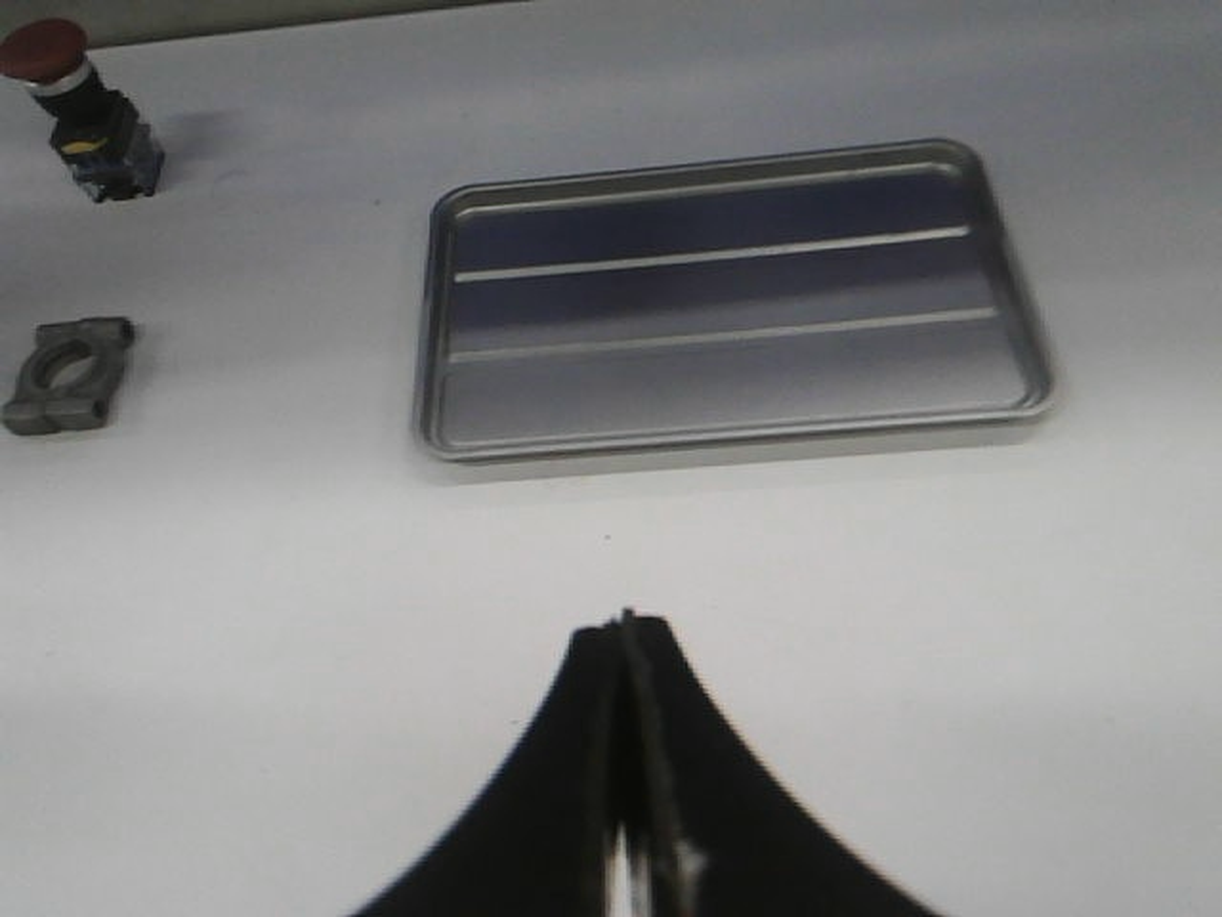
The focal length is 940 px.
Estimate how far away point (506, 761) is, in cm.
8.4
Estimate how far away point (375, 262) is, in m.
0.417
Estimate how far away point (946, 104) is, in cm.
43.3
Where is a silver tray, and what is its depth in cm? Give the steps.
Location: (783, 297)
Edges: (424, 325), (1016, 276)
Apparent size = sqrt((1016 - 424)^2 + (325 - 276)^2) = 594 px
True size ≈ 23.4 cm
Depth = focal length * true size / apparent size = 940 * 23.4 / 594 = 37.0 cm
